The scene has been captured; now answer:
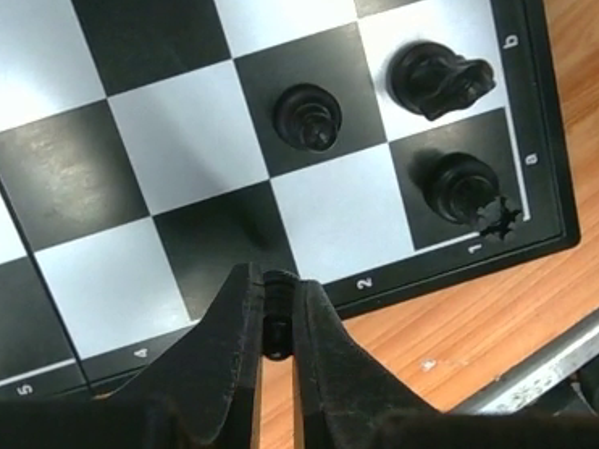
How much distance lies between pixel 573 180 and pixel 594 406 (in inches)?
2.97

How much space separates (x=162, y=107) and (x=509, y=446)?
14.6 cm

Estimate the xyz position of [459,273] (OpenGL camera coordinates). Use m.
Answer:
(0.044, -0.013, -0.194)

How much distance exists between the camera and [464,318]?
21.8 centimetres

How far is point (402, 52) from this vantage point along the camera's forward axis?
0.171 m

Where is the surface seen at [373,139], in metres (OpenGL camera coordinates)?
(0.019, 0.022, -0.178)

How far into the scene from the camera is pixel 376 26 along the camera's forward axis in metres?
0.168

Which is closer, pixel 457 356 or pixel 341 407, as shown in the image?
pixel 341 407

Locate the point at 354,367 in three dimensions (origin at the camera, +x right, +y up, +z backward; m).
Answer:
(0.007, -0.019, -0.094)

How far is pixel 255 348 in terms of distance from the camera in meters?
0.102

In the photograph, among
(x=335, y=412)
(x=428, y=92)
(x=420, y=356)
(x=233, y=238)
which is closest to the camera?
(x=335, y=412)

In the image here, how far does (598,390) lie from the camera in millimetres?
225

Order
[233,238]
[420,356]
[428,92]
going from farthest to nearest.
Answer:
1. [420,356]
2. [233,238]
3. [428,92]

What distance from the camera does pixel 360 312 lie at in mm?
195

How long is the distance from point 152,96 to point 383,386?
0.345ft

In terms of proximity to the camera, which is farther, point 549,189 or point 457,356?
point 457,356

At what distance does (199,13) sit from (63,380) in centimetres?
10.4

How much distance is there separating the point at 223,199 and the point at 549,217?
0.089m

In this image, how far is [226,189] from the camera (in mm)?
177

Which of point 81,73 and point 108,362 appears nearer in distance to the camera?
point 81,73

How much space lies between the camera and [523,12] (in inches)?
6.79

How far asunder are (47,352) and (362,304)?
0.282ft

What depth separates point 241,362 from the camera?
9.5 cm
